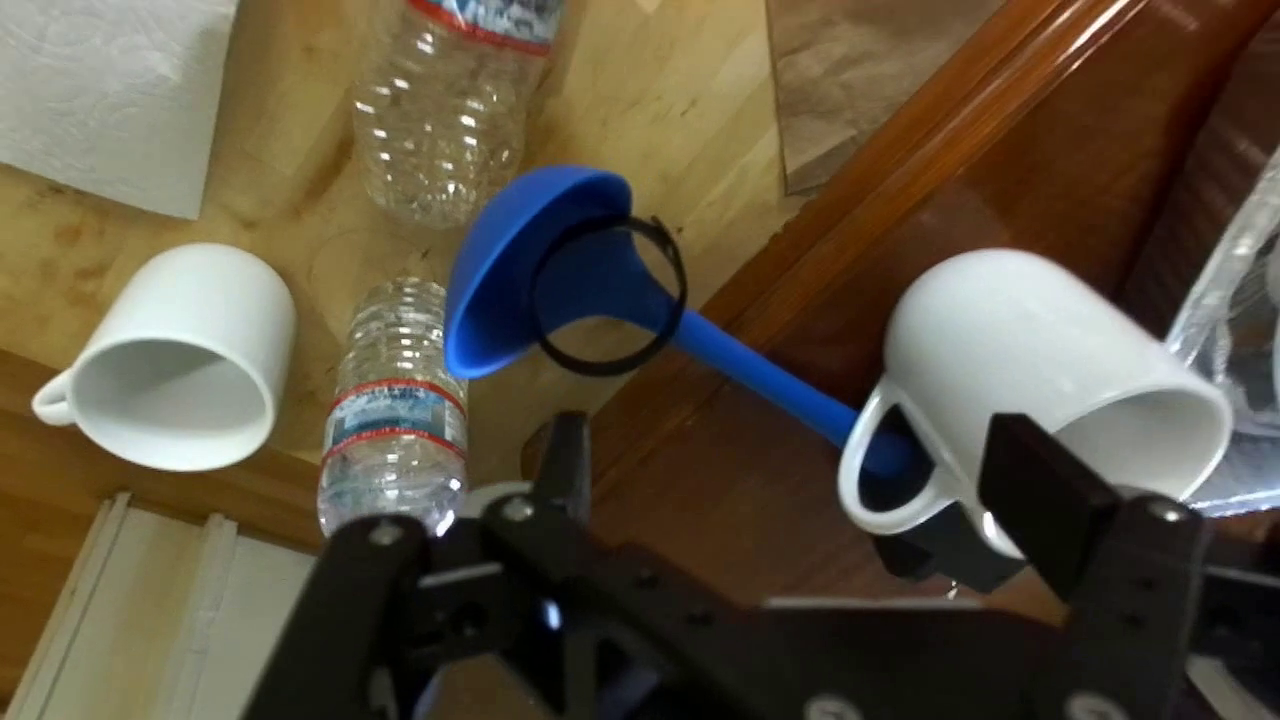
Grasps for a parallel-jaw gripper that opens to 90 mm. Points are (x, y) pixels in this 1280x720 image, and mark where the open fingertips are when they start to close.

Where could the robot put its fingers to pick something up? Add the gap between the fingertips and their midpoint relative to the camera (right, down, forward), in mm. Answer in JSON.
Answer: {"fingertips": [[82, 331], [293, 384]], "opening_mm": 90, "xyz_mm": [-216, -1, 353]}

